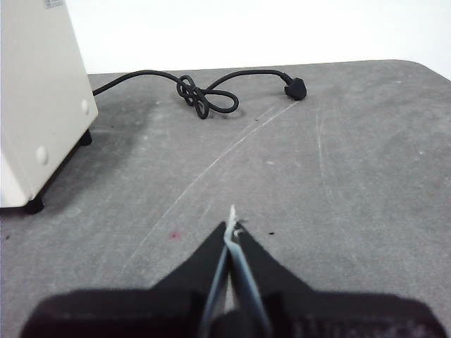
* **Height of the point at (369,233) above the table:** 0.000 m
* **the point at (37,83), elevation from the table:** 0.118 m
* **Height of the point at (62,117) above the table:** 0.071 m
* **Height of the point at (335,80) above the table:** 0.000 m
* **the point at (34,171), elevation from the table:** 0.051 m
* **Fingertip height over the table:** 0.119 m
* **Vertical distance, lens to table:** 0.215 m
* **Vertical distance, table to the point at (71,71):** 0.106 m
